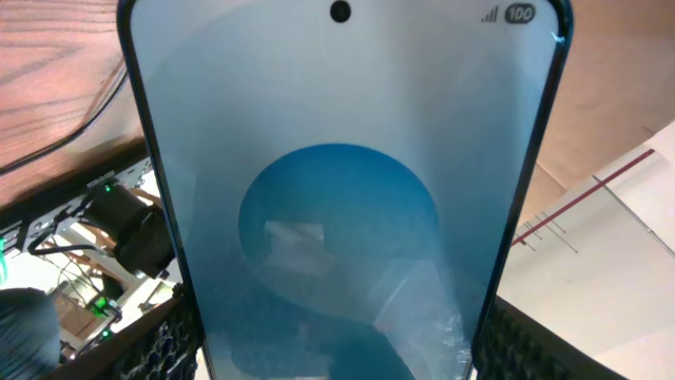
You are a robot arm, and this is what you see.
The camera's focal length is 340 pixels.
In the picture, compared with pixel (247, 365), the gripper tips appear higher.
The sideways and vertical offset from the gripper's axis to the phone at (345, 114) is 0.1 inches to the right and 2.2 inches up.
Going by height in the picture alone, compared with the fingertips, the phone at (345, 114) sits higher.
